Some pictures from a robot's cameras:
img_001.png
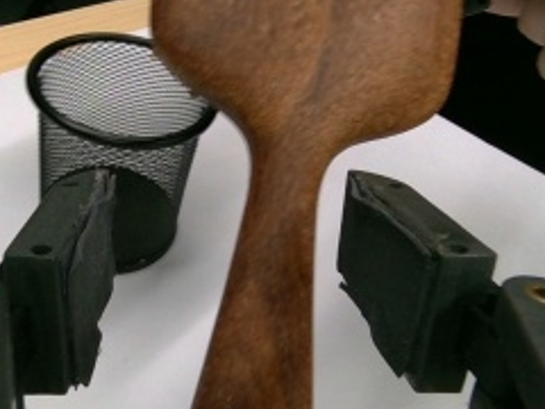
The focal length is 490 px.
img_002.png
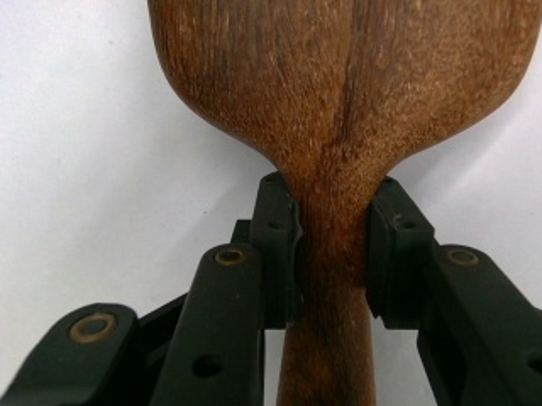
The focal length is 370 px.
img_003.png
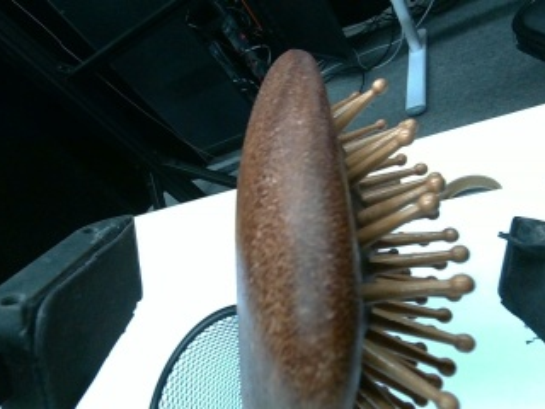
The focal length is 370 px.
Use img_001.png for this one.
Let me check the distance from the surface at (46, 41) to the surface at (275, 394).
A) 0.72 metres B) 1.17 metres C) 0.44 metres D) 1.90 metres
C
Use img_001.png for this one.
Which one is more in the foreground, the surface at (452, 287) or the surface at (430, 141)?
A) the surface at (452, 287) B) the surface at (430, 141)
A
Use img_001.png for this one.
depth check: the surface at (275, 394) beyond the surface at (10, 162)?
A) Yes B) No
B
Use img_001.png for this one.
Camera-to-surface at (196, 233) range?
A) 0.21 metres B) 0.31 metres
B
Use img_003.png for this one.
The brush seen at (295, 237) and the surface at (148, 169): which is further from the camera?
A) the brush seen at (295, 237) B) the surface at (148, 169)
B
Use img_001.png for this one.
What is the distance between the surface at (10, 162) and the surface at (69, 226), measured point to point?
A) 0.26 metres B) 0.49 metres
A
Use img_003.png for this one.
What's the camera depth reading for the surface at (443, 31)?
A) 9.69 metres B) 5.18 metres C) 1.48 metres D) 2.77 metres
C
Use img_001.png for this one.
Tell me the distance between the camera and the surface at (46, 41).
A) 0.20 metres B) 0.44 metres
B
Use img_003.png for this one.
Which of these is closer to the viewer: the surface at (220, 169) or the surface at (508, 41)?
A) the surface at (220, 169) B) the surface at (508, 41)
B
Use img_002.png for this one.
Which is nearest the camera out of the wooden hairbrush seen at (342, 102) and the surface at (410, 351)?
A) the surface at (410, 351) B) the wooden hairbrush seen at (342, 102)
B
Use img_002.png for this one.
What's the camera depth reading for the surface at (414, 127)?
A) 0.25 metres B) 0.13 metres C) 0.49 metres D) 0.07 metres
D
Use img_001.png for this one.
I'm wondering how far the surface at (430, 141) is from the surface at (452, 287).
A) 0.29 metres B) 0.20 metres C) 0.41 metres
C
